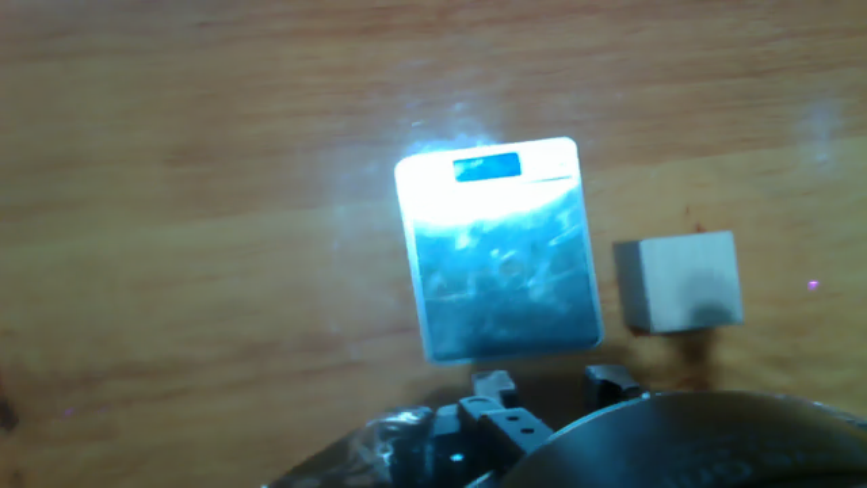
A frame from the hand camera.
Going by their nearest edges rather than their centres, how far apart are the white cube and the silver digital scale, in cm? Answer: 1.2 cm
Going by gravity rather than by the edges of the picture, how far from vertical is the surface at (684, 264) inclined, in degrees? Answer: 90 degrees
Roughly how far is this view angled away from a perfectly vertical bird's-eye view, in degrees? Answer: 2 degrees
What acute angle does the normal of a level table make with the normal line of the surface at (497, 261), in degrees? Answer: 1 degree
